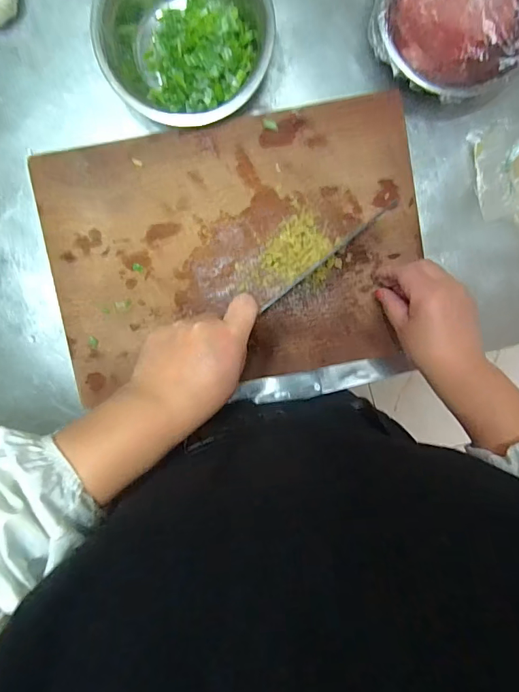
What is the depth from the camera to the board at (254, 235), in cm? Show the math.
Edges: (56, 297), (420, 230)
True size parallel to the image plane ≈ 40.3 cm
Apparent size = √((420 - 56)² + (297 - 230)²) = 370 px
Focal length ≈ 430 px
Distance = focal length · true size / apparent size = 430 · 40.3 / 370 = 46.8 cm
